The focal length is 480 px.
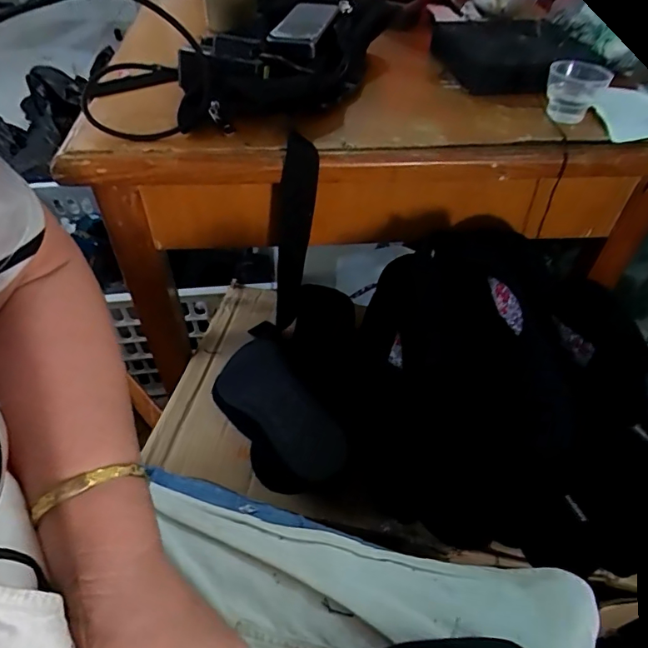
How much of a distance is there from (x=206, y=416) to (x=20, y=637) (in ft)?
1.322

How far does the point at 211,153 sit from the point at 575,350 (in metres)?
0.367

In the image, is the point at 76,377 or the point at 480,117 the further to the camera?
the point at 480,117

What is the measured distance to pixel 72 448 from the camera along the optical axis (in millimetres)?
250

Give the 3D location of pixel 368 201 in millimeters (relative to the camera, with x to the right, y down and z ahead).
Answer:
(43, -120, 471)

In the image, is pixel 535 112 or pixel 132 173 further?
pixel 535 112

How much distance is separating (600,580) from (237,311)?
1.730 ft

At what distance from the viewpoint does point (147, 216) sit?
1.565 ft

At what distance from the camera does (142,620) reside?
0.219 m

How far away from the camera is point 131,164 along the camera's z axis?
16.28 inches

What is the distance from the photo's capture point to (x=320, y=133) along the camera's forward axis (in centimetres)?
44.2

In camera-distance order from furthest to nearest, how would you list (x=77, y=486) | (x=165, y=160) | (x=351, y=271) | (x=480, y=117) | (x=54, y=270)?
(x=351, y=271) > (x=480, y=117) > (x=165, y=160) > (x=54, y=270) > (x=77, y=486)

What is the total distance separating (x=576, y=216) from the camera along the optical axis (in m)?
0.523

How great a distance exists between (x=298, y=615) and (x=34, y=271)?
0.853 ft

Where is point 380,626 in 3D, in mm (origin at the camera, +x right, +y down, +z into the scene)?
(34, 182, 291)

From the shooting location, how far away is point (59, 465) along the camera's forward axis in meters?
0.246

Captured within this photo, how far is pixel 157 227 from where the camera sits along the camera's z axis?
0.488 metres

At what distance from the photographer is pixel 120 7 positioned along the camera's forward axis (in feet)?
6.508

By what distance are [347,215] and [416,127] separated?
0.103m

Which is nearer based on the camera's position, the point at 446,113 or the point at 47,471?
the point at 47,471

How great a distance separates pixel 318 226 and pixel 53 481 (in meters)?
0.340

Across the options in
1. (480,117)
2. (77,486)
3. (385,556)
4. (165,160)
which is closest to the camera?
(77,486)

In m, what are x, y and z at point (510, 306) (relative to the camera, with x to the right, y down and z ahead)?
(0.168, -0.016, 0.434)
